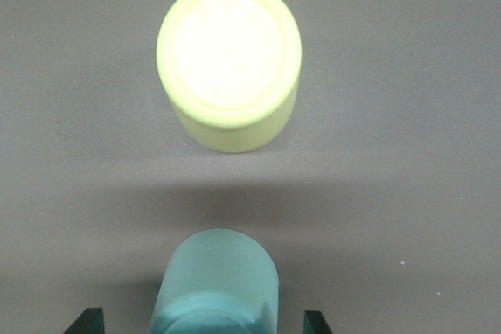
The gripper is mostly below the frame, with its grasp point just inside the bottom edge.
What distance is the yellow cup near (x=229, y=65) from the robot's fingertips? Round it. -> About 12 cm.
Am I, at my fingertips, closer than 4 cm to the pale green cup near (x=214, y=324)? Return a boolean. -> True
